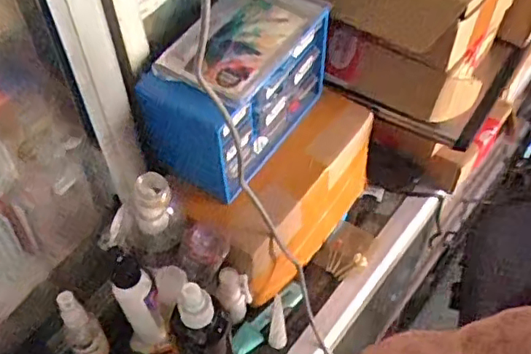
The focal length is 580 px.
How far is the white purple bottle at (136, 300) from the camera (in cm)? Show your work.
Endpoints: (118, 259), (160, 343)
Real size: about 9.1 cm
Size in pixels = sqrt((160 - 118)^2 + (343 - 259)^2) = 94 px
Distance = focal length * real size / size in pixels = 580 * 9.1 / 94 = 56.1 cm
